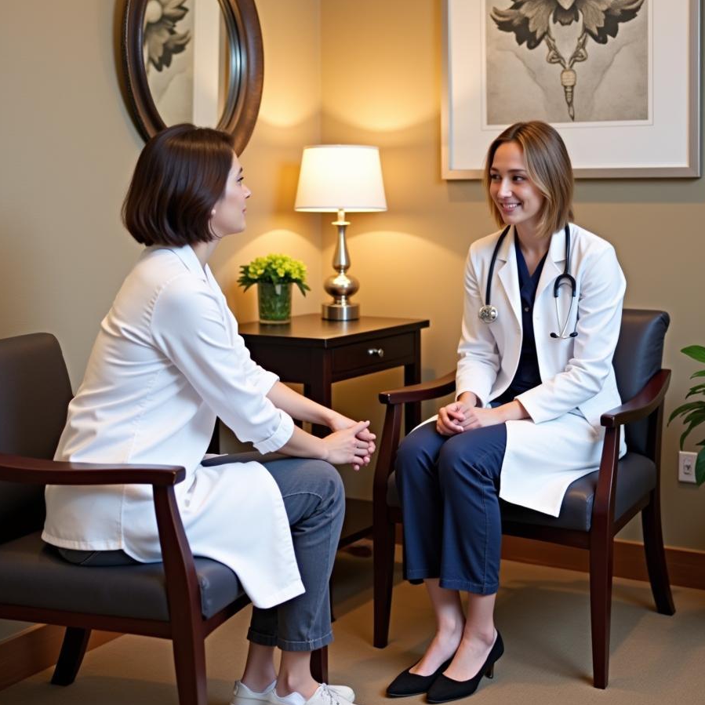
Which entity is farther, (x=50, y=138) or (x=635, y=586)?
(x=635, y=586)

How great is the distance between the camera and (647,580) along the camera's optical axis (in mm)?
3172

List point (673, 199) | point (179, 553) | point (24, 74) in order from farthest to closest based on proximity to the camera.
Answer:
1. point (673, 199)
2. point (24, 74)
3. point (179, 553)

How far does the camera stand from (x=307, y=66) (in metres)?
3.57

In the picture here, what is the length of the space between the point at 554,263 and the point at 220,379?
1040 mm

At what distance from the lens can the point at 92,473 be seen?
1.86 m

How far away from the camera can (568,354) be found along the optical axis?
265 cm

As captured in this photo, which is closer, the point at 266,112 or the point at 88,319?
the point at 88,319

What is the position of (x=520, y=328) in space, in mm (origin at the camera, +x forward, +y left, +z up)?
(2699, -434, 61)

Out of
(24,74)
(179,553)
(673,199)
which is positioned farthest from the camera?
(673,199)

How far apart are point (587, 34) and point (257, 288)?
126 centimetres

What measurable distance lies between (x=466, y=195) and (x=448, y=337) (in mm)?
470

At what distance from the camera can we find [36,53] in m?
2.51

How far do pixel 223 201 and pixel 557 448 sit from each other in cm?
101

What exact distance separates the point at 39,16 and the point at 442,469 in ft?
4.75

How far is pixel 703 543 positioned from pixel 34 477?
6.78 ft

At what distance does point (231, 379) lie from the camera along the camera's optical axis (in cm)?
202

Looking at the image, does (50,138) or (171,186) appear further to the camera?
(50,138)

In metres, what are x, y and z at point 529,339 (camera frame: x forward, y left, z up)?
(2.72, -0.46, 0.03)

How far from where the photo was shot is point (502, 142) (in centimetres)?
268

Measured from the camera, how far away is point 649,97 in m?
3.05

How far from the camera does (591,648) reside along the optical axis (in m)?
2.63

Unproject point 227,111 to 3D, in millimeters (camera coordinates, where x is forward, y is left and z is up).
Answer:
(3172, 379, 732)
